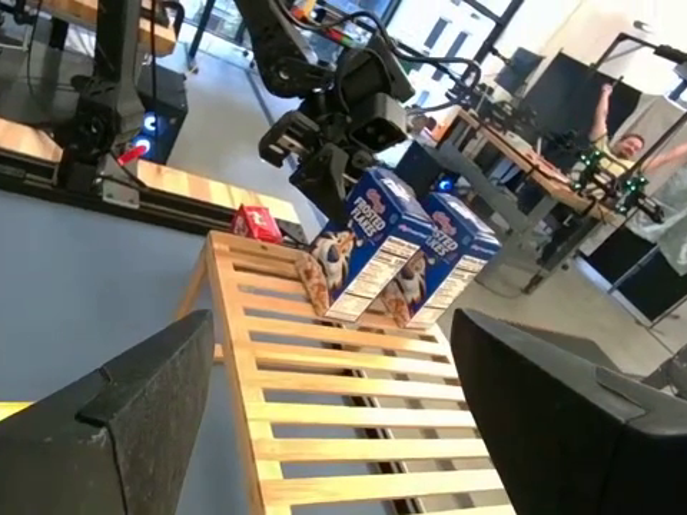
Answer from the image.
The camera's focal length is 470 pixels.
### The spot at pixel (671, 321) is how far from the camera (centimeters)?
Approximately 499.6 centimeters.

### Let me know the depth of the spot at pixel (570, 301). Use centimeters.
It's roughly 417.9 centimeters from the lens.

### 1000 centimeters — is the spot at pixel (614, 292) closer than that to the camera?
yes

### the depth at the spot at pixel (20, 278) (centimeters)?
48.5 centimeters from the camera.

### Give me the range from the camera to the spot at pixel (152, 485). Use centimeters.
Its depth is about 6.9 centimeters.

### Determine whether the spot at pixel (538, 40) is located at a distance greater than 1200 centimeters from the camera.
no

